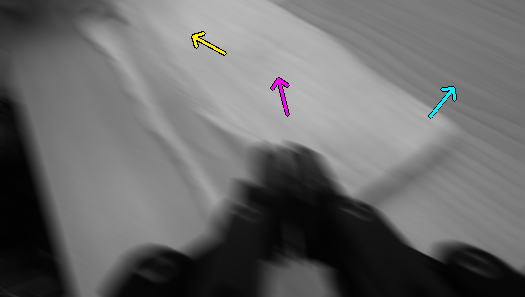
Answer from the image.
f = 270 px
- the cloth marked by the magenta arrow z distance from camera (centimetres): 19.0
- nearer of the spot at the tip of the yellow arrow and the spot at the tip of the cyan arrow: spot at the tip of the cyan arrow
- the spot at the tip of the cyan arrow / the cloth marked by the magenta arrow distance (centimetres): 11.4
